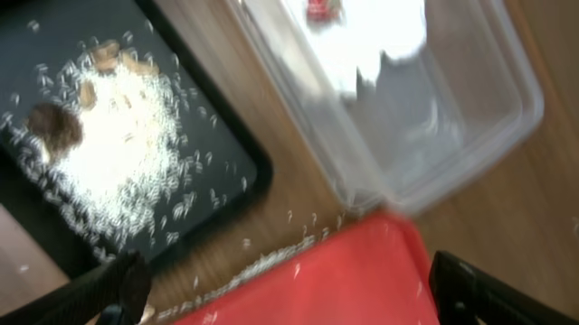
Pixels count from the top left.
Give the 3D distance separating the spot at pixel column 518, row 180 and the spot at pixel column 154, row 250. approximately 18.0 inches
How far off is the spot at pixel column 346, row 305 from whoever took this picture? approximately 12.8 inches
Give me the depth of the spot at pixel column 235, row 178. approximately 11.7 inches
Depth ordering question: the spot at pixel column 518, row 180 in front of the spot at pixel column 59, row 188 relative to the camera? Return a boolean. false
